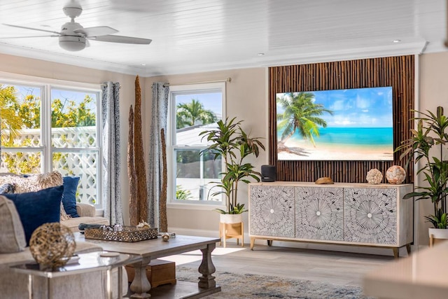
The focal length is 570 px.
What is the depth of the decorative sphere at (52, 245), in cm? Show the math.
Opposite edges: (29, 245), (76, 245)
Actual size ≈ 26.0 cm
Size in the image = 76 - 29 = 47 px
Depth = focal length * actual size / size in the image = 570 * 26.0 / 47 = 315.3 cm
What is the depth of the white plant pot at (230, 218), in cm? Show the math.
Opposite edges: (219, 218), (242, 218)
Actual size ≈ 29.9 cm
Size in the image = 242 - 219 = 23 px
Depth = focal length * actual size / size in the image = 570 * 29.9 / 23 = 741.0 cm
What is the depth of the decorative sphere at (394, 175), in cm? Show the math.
Opposite edges: (385, 174), (406, 174)
Actual size ≈ 23.6 cm
Size in the image = 406 - 385 = 21 px
Depth = focal length * actual size / size in the image = 570 * 23.6 / 21 = 640.6 cm
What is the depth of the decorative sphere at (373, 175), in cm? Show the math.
Opposite edges: (366, 176), (383, 176)
Actual size ≈ 20.5 cm
Size in the image = 383 - 366 = 17 px
Depth = focal length * actual size / size in the image = 570 * 20.5 / 17 = 687.4 cm
